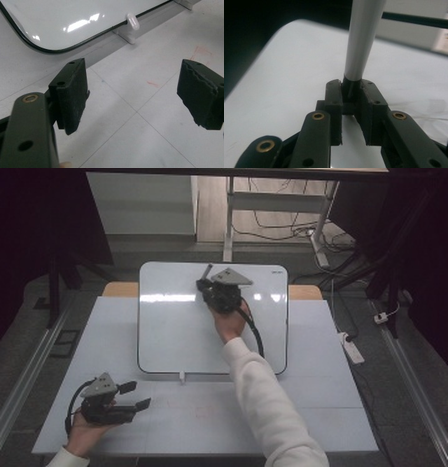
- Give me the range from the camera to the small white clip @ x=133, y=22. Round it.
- 7 inches.
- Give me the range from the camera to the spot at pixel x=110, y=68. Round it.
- 7 inches.
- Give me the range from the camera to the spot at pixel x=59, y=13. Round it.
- 6 inches.
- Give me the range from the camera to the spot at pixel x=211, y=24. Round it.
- 11 inches.
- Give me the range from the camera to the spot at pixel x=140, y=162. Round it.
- 5 inches.
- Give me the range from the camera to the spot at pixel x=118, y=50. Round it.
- 8 inches.
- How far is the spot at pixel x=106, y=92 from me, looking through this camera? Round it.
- 6 inches.
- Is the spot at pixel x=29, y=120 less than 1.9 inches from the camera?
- No.
